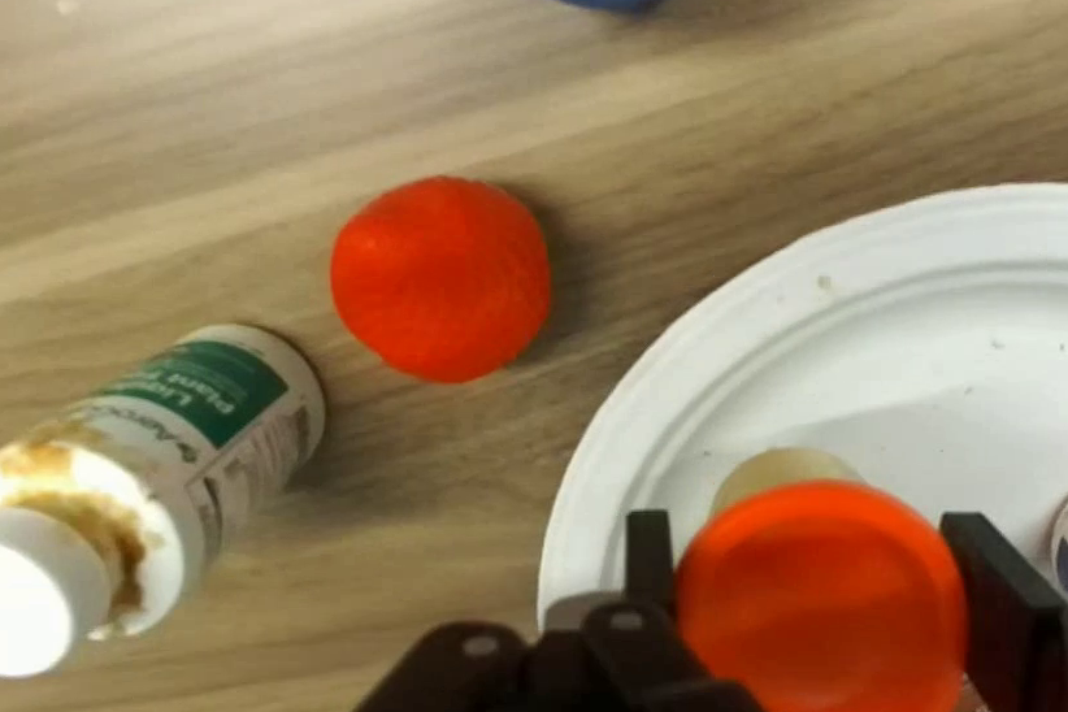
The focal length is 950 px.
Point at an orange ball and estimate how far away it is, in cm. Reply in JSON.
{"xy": [445, 279], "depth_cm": 18.2}
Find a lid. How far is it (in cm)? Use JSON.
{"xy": [820, 629], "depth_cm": 15.8}
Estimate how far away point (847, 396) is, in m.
0.23
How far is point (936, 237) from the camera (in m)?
0.19
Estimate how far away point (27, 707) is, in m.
0.29
